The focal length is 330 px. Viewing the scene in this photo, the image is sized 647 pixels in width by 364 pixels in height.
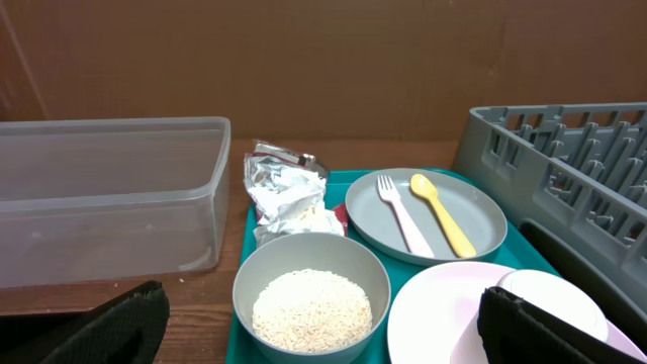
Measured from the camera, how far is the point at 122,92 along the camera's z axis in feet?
1.896

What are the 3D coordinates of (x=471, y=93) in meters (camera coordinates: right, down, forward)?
(0.268, -0.164, 0.598)

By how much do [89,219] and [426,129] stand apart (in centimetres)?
54.6

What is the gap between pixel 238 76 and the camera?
568 mm

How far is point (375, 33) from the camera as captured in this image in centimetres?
54.1

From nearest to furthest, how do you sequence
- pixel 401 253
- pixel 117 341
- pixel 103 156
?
pixel 117 341, pixel 401 253, pixel 103 156

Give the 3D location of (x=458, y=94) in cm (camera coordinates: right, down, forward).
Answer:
(24.3, -16.2, 59.8)

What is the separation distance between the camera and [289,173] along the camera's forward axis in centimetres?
39.0

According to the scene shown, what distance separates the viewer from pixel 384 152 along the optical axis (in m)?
0.578

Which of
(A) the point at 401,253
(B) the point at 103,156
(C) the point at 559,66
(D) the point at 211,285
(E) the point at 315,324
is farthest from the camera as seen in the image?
(C) the point at 559,66

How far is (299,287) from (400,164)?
31.7 centimetres

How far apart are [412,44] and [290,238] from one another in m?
0.422

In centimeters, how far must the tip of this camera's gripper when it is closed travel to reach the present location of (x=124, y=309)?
5.0

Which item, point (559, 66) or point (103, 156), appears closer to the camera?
point (103, 156)

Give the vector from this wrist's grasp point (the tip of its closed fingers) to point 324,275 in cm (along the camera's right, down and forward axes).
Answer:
(0.0, 5.1, 20.6)

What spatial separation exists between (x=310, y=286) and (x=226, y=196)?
0.156 meters

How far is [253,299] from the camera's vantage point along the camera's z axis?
26.9 cm

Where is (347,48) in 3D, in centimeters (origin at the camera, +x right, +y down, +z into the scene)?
(3.7, -22.7, 55.0)

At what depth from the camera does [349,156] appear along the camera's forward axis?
562 mm

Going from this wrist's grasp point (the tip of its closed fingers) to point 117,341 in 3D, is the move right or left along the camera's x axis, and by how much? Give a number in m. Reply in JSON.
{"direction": "left", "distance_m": 0.046}

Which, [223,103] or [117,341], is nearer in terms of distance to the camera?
[117,341]

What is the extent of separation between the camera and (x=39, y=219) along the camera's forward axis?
0.251m

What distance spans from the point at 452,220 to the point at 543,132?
256 millimetres

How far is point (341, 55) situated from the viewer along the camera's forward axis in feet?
1.822

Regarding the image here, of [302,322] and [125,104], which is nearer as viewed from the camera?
[302,322]

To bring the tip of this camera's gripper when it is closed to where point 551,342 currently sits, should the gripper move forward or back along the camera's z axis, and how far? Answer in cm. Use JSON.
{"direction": "back", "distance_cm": 2.8}

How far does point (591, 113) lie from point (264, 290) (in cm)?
55.5
